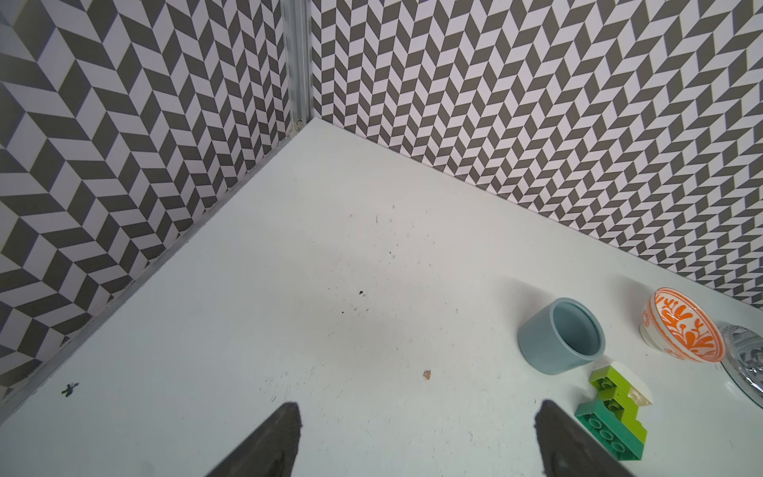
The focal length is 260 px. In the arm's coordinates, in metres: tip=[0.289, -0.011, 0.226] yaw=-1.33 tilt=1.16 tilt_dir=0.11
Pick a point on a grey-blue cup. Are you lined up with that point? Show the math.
Grey-blue cup: at (560, 338)
Going straight down, the gripper lands at: (344, 454)
Offset right in the picture: about 0.226 m
Offset up in the picture: about 0.103 m
Picture right, in the arm's axes = (cos(yaw), sin(yaw)) = (cos(-1.33), sin(-1.33)) = (0.238, -0.971)
Picture up, in the arm's axes = (-sin(yaw), cos(yaw)) = (0.971, 0.238)
Move = offset right * picture right + offset up * picture up = 0.226 * (0.238, -0.971) + 0.103 * (0.971, 0.238) = (0.154, -0.195) m
New position = tip + move = (0.289, -0.011) + (0.154, -0.195) = (0.443, -0.206) m
Length of the move = sqrt(0.154^2 + (-0.195)^2) = 0.248 m
Lined up (within 0.02 m)? 0.248 >= 0.02, so no
